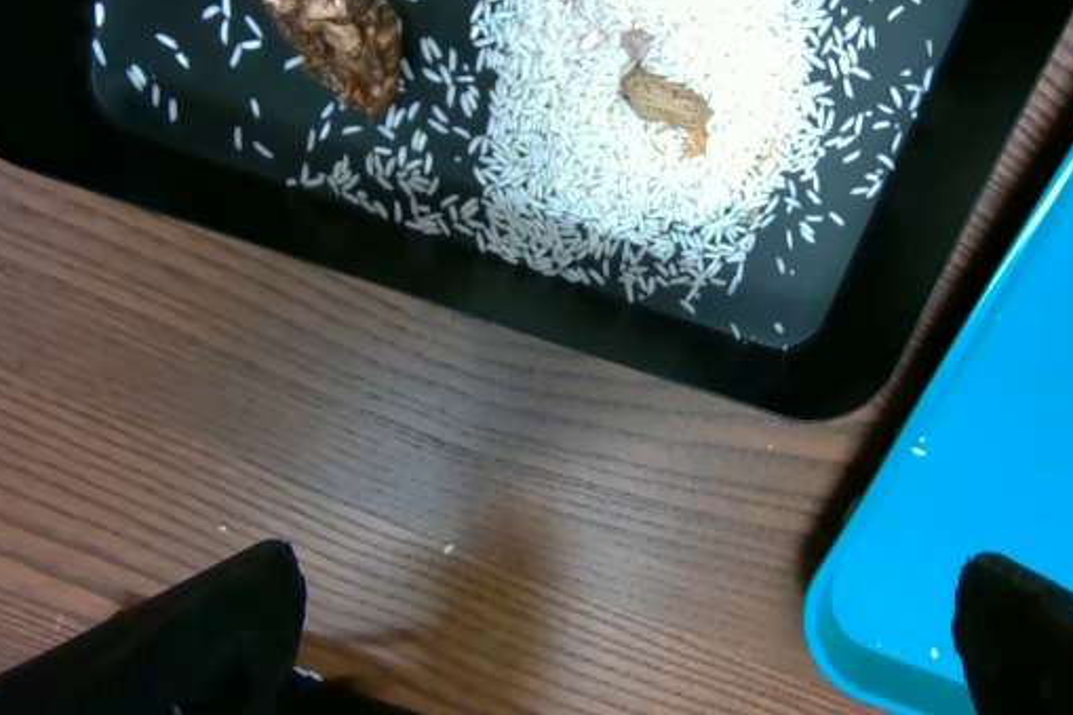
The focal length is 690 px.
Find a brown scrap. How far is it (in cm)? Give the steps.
Location: (665, 102)
Edge pixels: (631, 72), (708, 138)
Apparent size = √((708 - 631)² + (138 - 72)²) = 101 px
True size ≈ 3.1 cm
Depth = focal length × true size / apparent size = 690 × 3.1 / 101 = 21.2 cm
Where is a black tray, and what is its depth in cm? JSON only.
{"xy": [43, 117], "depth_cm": 19.2}
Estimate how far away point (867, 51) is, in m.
0.211
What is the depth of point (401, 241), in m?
0.218
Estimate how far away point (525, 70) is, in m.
0.208
